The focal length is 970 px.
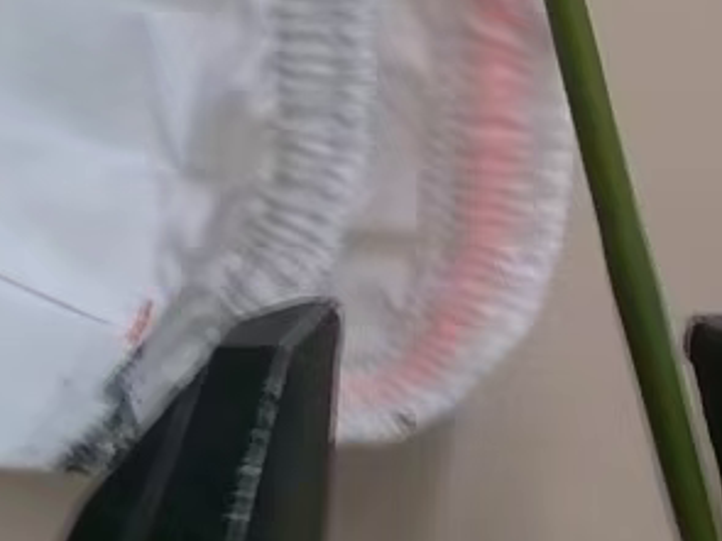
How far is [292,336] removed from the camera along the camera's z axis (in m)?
0.08

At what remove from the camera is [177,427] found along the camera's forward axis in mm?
71

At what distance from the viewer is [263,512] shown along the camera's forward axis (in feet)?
0.21

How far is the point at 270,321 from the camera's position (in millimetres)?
88

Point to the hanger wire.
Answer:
(591, 167)

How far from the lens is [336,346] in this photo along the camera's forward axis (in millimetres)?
101

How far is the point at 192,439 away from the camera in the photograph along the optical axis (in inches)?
2.74

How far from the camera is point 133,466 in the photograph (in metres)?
0.07
